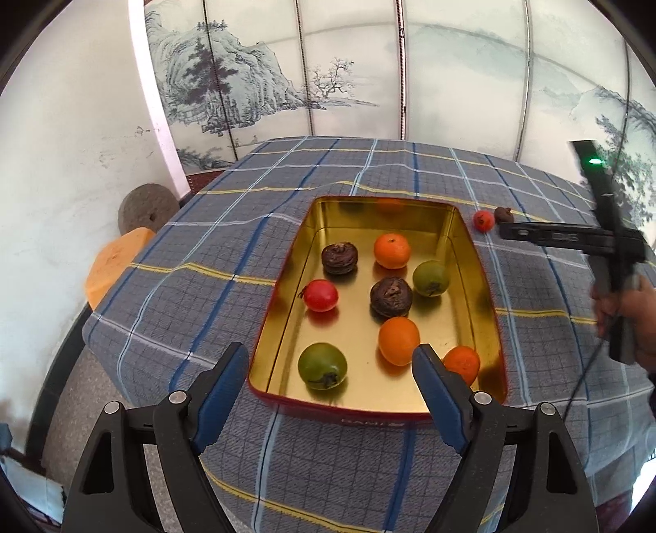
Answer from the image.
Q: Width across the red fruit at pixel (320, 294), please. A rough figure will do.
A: Approximately 31mm
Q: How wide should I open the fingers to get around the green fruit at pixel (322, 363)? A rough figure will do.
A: Approximately 34mm
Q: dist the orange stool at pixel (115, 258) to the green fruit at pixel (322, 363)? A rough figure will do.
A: Approximately 887mm
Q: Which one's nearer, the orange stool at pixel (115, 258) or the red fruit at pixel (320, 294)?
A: The red fruit
